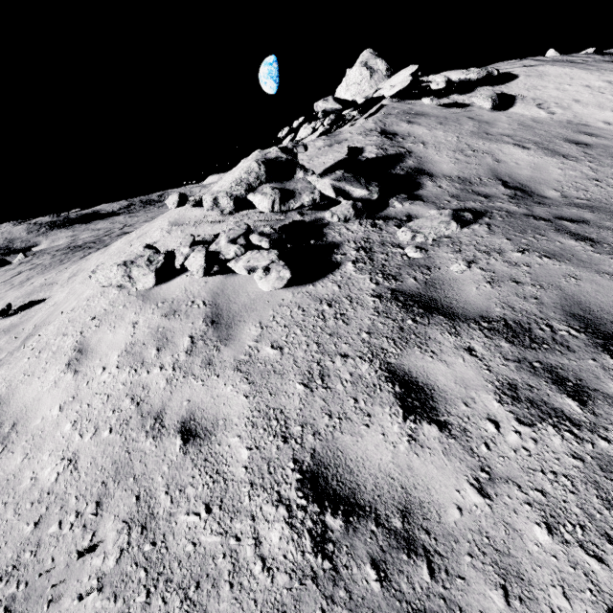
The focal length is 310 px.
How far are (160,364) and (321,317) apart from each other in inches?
76.1

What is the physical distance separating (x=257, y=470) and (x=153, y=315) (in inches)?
110

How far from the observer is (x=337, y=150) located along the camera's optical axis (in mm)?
8289

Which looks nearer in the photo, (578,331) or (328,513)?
(328,513)

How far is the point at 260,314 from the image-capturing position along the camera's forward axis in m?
3.79

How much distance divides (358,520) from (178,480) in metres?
1.46

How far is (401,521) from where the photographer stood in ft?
6.62

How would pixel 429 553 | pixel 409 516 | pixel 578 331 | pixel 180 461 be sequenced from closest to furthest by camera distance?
pixel 429 553 < pixel 409 516 < pixel 180 461 < pixel 578 331

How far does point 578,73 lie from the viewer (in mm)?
10633

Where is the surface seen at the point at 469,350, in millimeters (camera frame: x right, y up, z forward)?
(1558, -416, 2924)

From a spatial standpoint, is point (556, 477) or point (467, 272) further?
point (467, 272)

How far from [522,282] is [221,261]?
4108 mm

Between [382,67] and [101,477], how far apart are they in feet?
65.0

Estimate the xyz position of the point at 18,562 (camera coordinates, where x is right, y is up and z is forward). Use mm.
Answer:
(-2140, -1905, 2279)

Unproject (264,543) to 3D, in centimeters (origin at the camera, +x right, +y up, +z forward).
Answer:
(-28, -158, 205)

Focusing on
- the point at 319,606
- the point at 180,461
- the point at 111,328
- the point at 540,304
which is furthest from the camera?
the point at 111,328

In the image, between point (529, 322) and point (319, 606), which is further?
point (529, 322)

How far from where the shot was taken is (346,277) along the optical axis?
408cm

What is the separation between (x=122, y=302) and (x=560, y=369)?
5.48 m

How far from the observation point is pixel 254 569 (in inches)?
76.9

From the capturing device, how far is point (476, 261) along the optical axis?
12.8 feet

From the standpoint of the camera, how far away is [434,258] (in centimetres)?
409

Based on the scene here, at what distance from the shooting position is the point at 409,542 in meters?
1.93
